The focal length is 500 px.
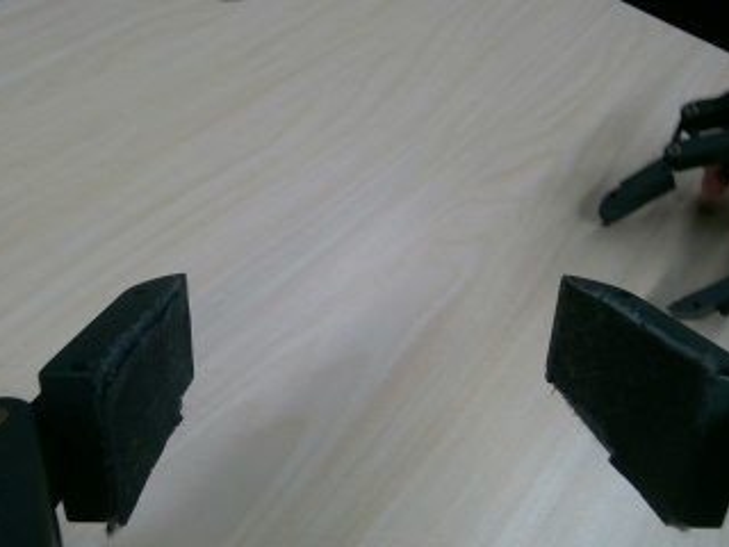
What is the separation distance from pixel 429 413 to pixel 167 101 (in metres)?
0.24

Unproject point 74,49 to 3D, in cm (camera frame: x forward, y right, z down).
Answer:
(31.0, -19.2, -14.8)

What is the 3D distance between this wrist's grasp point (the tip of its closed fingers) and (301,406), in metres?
0.12

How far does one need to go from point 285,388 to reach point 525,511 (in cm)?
11.1

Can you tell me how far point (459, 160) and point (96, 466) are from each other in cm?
28.2

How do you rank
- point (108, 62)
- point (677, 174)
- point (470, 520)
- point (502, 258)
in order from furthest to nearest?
point (677, 174), point (108, 62), point (502, 258), point (470, 520)

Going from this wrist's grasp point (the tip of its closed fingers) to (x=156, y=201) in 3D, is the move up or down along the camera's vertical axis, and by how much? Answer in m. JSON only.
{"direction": "up", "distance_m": 0.046}

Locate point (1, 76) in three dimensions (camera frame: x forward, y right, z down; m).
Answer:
(0.289, -0.226, -0.122)

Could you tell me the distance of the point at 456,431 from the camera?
0.22 metres

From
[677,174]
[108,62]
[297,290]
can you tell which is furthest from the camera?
[677,174]

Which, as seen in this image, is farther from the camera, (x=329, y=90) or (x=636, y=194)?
(x=329, y=90)

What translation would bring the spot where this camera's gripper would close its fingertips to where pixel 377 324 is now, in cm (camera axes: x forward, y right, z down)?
(12.8, 0.4, 1.7)

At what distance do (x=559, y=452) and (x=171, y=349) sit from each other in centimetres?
19.4

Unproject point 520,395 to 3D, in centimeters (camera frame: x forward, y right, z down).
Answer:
(23.4, 7.2, 5.6)

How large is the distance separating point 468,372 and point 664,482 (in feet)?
0.53

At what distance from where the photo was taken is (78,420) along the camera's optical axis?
6.2 centimetres

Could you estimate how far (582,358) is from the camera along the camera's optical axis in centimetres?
9.1

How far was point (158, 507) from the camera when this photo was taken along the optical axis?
18.5 centimetres

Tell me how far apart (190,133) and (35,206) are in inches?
3.70

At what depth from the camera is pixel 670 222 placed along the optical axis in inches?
12.27

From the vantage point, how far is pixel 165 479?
0.624 ft

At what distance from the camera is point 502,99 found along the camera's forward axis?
1.151ft

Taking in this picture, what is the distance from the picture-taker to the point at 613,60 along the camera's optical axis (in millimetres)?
396

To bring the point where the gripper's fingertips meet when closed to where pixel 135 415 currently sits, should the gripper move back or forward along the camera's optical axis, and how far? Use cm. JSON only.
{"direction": "back", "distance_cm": 4.3}

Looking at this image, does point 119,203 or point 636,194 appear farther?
point 636,194

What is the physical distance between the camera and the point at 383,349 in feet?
0.77

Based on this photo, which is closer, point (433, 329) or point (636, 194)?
point (433, 329)
